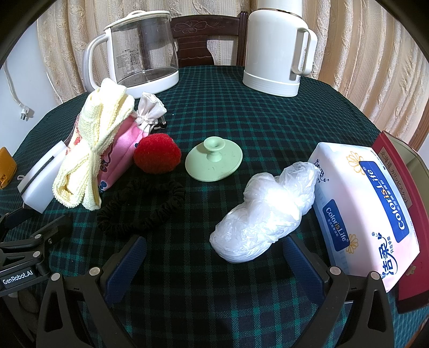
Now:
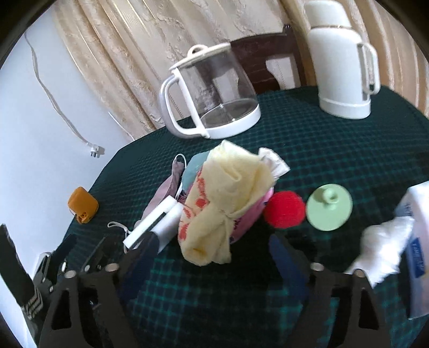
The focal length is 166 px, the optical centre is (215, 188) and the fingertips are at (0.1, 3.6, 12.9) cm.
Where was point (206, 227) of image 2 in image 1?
[73, 162]
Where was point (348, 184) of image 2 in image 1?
[244, 142]
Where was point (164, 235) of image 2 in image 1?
[49, 180]
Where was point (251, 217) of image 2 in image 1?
[122, 159]
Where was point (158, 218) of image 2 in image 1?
[46, 161]
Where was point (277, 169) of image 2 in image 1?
[153, 110]
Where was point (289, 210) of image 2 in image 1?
[155, 151]
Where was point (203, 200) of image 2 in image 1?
[79, 137]
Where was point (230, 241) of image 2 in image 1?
[102, 185]
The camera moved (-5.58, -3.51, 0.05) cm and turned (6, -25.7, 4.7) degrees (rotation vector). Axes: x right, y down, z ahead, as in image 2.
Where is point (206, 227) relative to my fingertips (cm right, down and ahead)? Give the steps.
In image 1: (73, 162)
Lens distortion: too large to triangulate
Estimated depth ≈ 13.9 cm
Right of the camera = (x − centre x) × depth / focal length = (206 − 215) × 13.9 / 166 = -0.8 cm
Down from the camera = (y − centre y) × depth / focal length = (227 − 188) × 13.9 / 166 = 3.3 cm
Offset = (right, down, depth) − fingertips = (-0.8, 3.3, 13.9) − (0.1, 3.6, 12.9) = (-0.9, -0.3, 1.0) cm
Between the fingers? maybe
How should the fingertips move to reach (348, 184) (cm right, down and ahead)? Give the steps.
In image 1: (244, 142)
Lens distortion: large, but it has little effect on this depth
With the camera's turn undone = (244, 142) rotated by (-6, 25.7, -4.7) degrees = (327, 147)
Shift in y = 147 − 184 = -37 px
Pixels from centre = 147 − 188 = -41 px
Depth = (focal length × move down − pixels from centre × move ahead) / shift = (166 × (-3.51) − (-41) × 0.05) / (-37) = (-582.66 − (-2.05)) / (-37) = -580.61 / (-37) = 15.7 cm
Right of the camera ≈ 16.5 cm
Down from the camera ≈ -0.5 cm
Offset = (right, down, depth) − fingertips = (16.5, -0.5, 15.7) − (0.1, 3.6, 12.9) = (16.4, -4.1, 2.8) cm
Between the fingers? no
